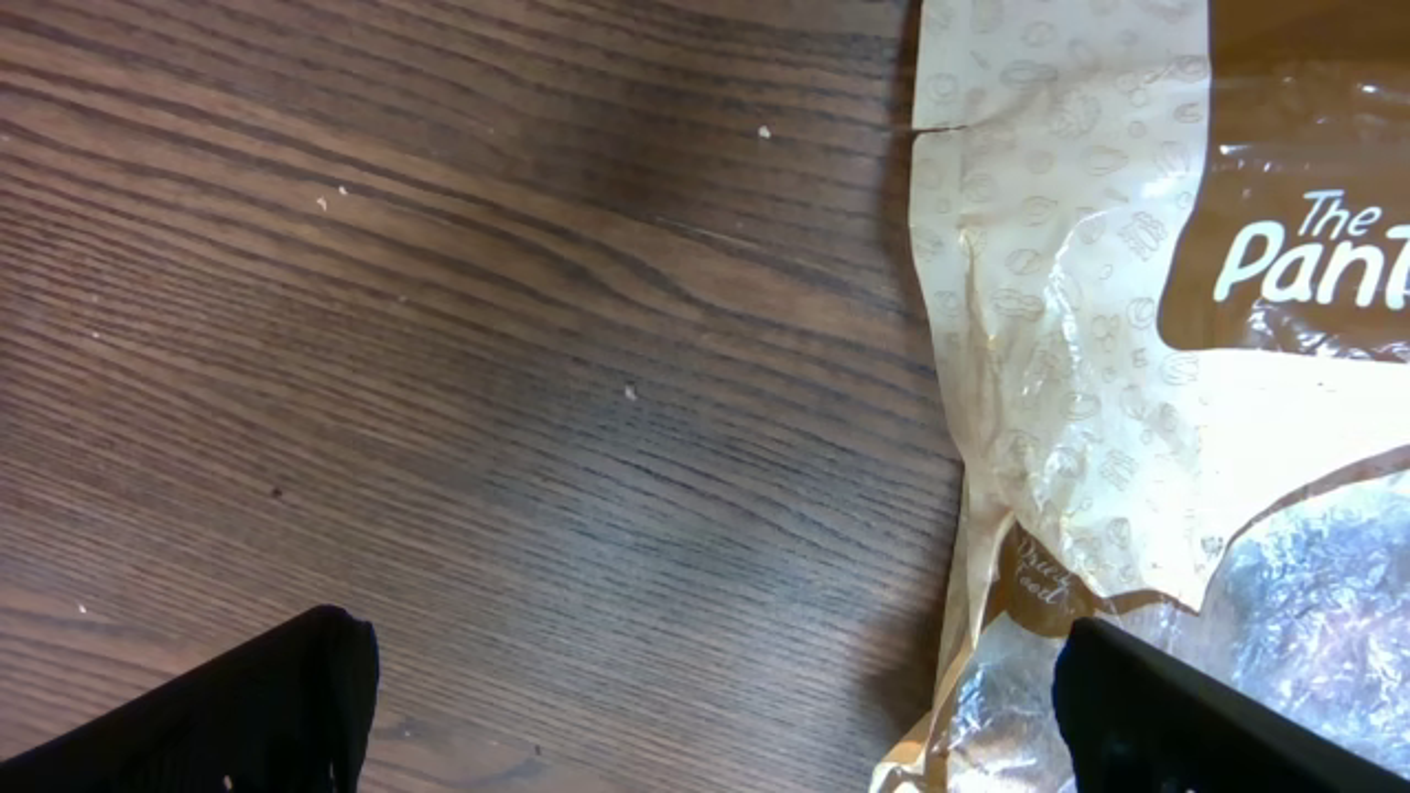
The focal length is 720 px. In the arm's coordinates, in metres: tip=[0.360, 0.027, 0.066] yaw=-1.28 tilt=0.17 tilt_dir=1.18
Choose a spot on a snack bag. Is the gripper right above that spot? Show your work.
Snack bag: at (1162, 157)
Going straight down, the gripper lands at: (747, 439)
Gap right in the picture ≈ 0.065 m
Gap up in the picture ≈ 0.063 m
Picture right, in the arm's axes = (cos(yaw), sin(yaw)) = (cos(-1.28), sin(-1.28)) = (0.287, -0.958)
Picture up, in the arm's axes = (-sin(yaw), cos(yaw)) = (0.958, 0.287)
Move = gap right × picture right + gap up × picture up = 0.065 × (0.287, -0.958) + 0.063 × (0.958, 0.287) = (0.079, -0.044) m
Target = tip + move = (0.360, 0.027) + (0.079, -0.044) = (0.439, -0.017) m
Length of the move = √(0.079² + (-0.044)²) = 0.090 m
Lined up (within 0.02 m)? 0.090 ≥ 0.02, so no
